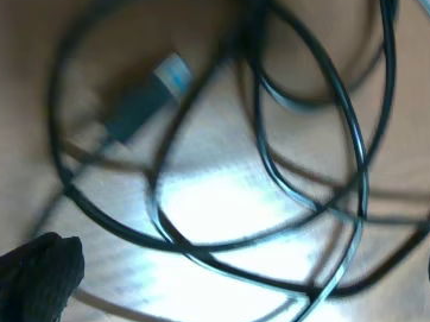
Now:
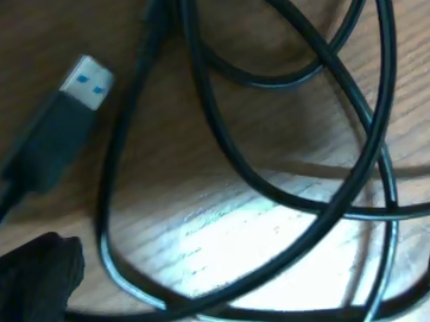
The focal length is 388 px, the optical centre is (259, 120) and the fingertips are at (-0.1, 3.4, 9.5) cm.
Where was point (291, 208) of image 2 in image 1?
[289, 197]
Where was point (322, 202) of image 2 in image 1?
[312, 199]
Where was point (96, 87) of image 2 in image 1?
[177, 78]
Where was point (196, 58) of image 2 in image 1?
[253, 76]
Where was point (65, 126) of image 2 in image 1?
[151, 100]
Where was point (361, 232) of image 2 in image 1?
[334, 227]
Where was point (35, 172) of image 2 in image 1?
[122, 129]
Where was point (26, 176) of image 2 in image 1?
[116, 130]
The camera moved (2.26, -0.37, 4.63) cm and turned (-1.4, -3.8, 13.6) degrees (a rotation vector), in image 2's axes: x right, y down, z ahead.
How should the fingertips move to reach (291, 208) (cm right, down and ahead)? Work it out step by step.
In image 1: (289, 197)
Lens distortion: small
Without the rotation = (289, 197) rotated by (1.4, 3.8, -13.6) degrees = (331, 176)
Parallax in x = 331 - 291 = 40 px
Pixels from centre = 331 - 259 = 72 px
Depth = (focal length * move right - pixels from centre * move ahead) / parallax = (388 * 2.26 - 72 * 4.63) / 40 = (876.88 - 333.36) / 40 = 543.52 / 40 = 13.6 cm
Right of the camera = (x - centre x) * depth / focal length = (291 - 259) * 13.6 / 388 = 1.1 cm
Down from the camera = (y - centre y) * depth / focal length = (208 - 120) * 13.6 / 388 = 3.1 cm
From the fingertips = (right, down, depth) - fingertips = (1.1, 3.1, 13.6) - (-0.1, 3.4, 9.5) = (1.2, -0.3, 4.1) cm
Between the fingers? no
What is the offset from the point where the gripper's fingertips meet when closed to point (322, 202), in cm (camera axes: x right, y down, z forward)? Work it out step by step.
In image 1: (312, 199)
Lens distortion: small
Without the rotation = (312, 199) rotated by (1.4, 3.8, -13.6) degrees = (354, 172)
Parallax in x = 354 - 322 = 32 px
Pixels from centre = 354 - 259 = 95 px
Depth = (focal length * move right - pixels from centre * move ahead) / parallax = (388 * 2.26 - 95 * 4.63) / 32 = (876.88 - 439.85) / 32 = 437.03 / 32 = 13.7 cm
Right of the camera = (x - centre x) * depth / focal length = (322 - 259) * 13.7 / 388 = 2.2 cm
Down from the camera = (y - centre y) * depth / focal length = (202 - 120) * 13.7 / 388 = 2.9 cm
From the fingertips = (right, down, depth) - fingertips = (2.2, 2.9, 13.7) - (-0.1, 3.4, 9.5) = (2.3, -0.5, 4.2) cm
Between the fingers? no
